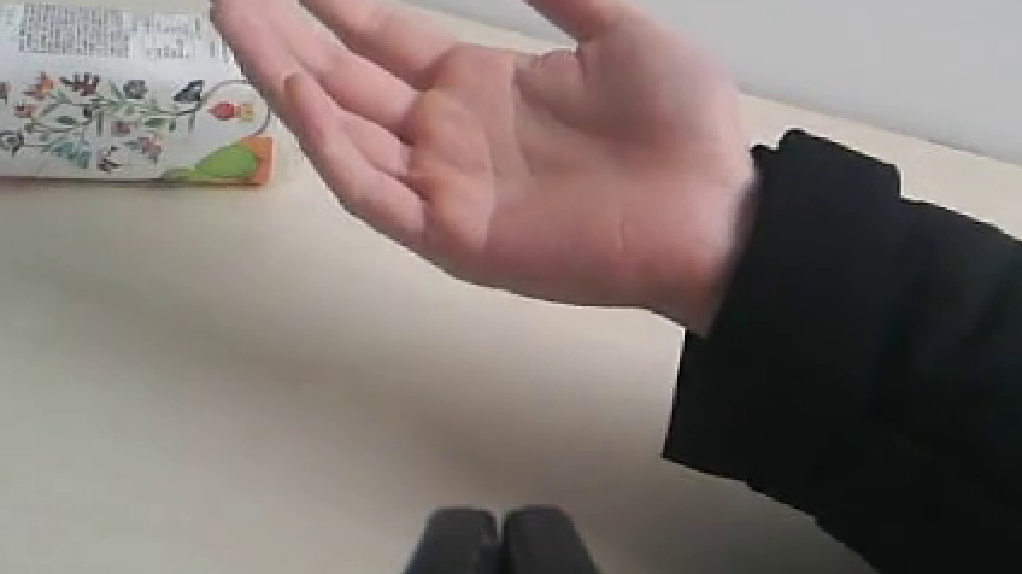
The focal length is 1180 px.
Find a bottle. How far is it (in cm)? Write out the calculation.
Position in the image: (10, 92)
Opposite edges: (50, 176), (56, 5)
Size in the image = sqrt((56 - 50)^2 + (176 - 5)^2) = 171 px
Real size: about 6.7 cm
Distance = focal length * real size / size in the image = 1180 * 6.7 / 171 = 46.2 cm
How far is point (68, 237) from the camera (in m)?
0.45
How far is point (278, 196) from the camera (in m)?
0.50
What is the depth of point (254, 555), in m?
0.35
